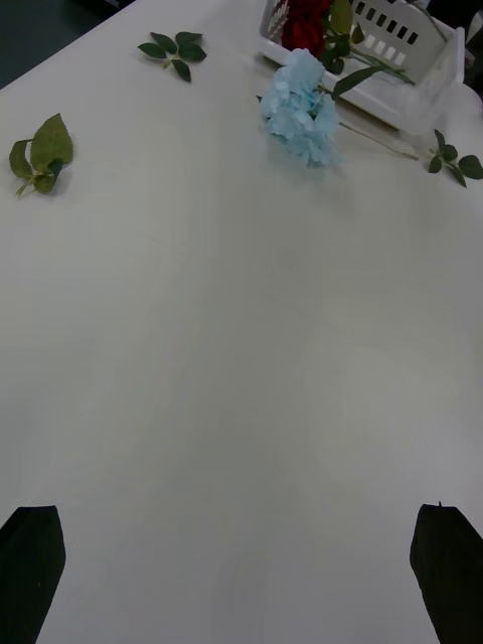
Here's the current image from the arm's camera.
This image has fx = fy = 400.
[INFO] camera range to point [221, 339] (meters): 0.41
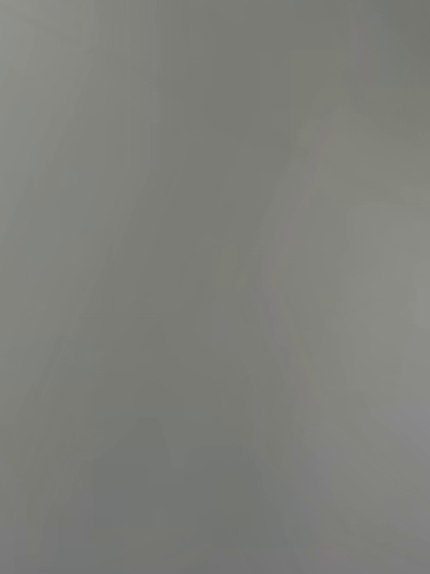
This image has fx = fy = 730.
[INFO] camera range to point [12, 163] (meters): 0.38
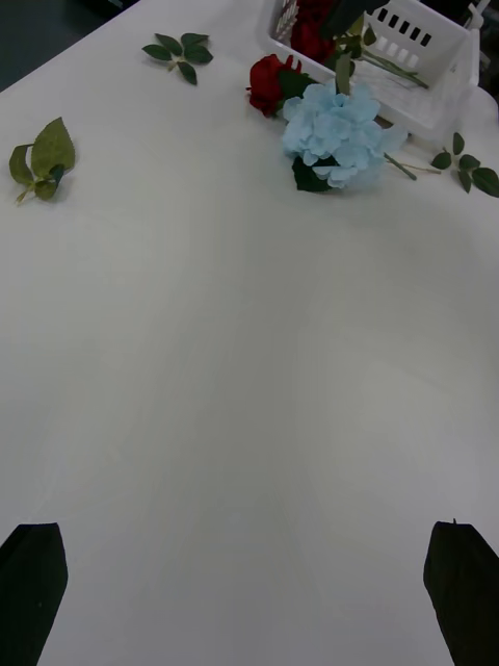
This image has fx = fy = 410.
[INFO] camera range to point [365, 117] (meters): 0.54
